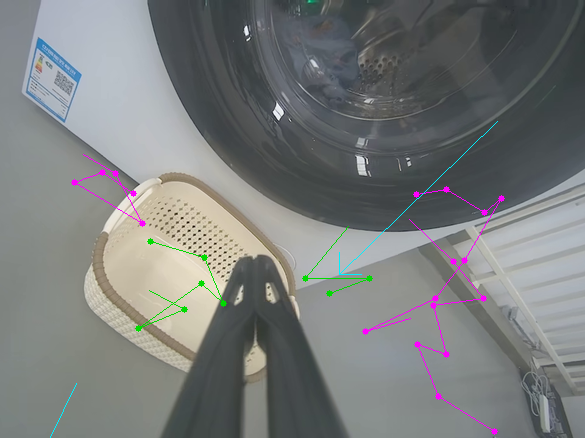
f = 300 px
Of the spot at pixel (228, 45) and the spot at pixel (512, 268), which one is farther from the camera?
spot at pixel (512, 268)
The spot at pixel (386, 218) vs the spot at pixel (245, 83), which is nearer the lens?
spot at pixel (245, 83)
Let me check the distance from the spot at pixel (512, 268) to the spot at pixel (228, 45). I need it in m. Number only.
1.629
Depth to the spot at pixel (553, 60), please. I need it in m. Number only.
0.267
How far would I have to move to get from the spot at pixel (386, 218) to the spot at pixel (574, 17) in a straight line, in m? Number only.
0.243
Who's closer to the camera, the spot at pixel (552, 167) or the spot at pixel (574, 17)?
spot at pixel (574, 17)
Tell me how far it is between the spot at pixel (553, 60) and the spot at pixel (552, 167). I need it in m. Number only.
0.102
